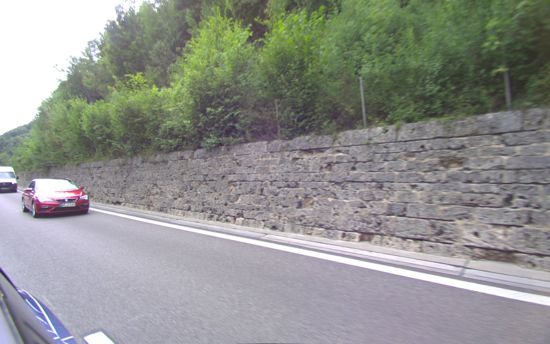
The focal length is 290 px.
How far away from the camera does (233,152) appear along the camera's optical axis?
8955 millimetres

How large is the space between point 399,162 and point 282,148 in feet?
10.1

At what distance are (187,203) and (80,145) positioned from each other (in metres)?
15.0

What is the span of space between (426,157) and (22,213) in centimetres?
1518

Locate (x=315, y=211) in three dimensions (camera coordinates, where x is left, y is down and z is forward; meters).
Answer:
(-1.02, 0.90, 6.47)

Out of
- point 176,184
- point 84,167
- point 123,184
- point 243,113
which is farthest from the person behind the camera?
point 84,167

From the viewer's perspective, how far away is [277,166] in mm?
7635

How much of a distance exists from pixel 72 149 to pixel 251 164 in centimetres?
2025

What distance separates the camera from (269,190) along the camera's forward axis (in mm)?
7581

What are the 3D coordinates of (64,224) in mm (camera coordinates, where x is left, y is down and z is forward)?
(6623, 1674, 9166)

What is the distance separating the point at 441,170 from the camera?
5.06 metres

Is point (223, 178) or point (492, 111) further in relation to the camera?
point (223, 178)

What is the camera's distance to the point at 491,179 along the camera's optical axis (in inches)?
181

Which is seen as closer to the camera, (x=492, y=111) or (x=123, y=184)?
(x=492, y=111)

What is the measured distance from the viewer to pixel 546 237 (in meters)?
4.01

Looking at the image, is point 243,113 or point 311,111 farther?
point 243,113

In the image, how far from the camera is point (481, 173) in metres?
4.65

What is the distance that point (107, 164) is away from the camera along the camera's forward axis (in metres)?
16.1

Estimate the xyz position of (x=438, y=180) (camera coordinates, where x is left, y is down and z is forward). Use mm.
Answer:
(-2986, 165, 5072)

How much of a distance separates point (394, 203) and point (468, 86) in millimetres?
2556

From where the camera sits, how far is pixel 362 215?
575cm

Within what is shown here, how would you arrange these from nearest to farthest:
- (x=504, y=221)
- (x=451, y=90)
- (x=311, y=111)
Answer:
1. (x=504, y=221)
2. (x=451, y=90)
3. (x=311, y=111)

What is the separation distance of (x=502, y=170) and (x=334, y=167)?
297cm
